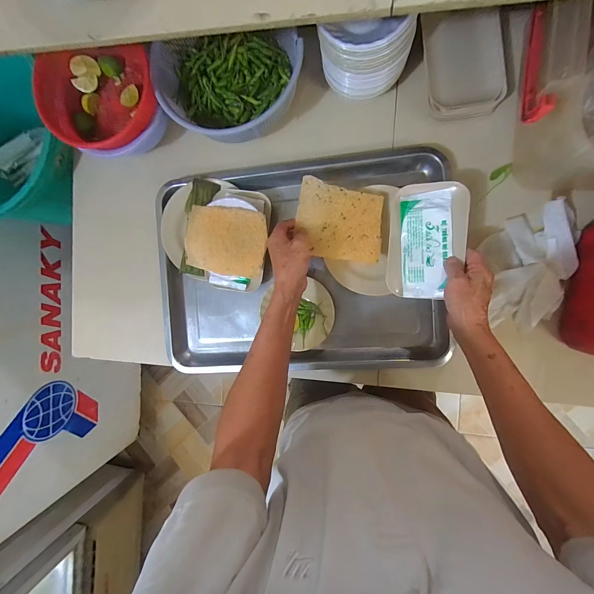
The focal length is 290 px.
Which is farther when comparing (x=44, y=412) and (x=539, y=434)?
(x=44, y=412)

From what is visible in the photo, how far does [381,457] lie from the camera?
0.937 ft

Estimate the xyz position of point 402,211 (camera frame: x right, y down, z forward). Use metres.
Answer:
(0.159, -0.129, 0.439)

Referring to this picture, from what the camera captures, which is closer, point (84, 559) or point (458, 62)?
point (458, 62)

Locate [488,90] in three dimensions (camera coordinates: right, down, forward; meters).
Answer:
(0.267, -0.288, 0.409)

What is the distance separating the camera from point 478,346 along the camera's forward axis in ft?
1.150

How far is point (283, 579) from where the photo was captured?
0.648ft

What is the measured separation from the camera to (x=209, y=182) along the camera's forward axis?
48.9cm

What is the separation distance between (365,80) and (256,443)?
52.0 centimetres

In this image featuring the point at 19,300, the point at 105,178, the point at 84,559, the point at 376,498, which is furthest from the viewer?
the point at 84,559

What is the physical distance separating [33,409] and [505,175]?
1282mm

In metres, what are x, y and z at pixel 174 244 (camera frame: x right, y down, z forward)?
(-0.216, -0.093, 0.518)

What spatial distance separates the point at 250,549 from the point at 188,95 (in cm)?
59.9

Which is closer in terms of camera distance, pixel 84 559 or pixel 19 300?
pixel 19 300

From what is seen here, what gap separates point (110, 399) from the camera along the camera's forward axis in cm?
115.8

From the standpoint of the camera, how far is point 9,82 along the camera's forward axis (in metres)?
0.657

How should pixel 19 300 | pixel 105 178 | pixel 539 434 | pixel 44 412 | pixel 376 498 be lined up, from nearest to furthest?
1. pixel 376 498
2. pixel 539 434
3. pixel 105 178
4. pixel 19 300
5. pixel 44 412

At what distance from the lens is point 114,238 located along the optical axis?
22.89 inches

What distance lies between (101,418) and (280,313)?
3.736ft

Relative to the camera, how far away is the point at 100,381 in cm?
108.9

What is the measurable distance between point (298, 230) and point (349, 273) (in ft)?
0.365

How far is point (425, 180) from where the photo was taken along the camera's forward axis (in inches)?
18.27

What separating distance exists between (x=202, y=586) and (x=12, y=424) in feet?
3.151
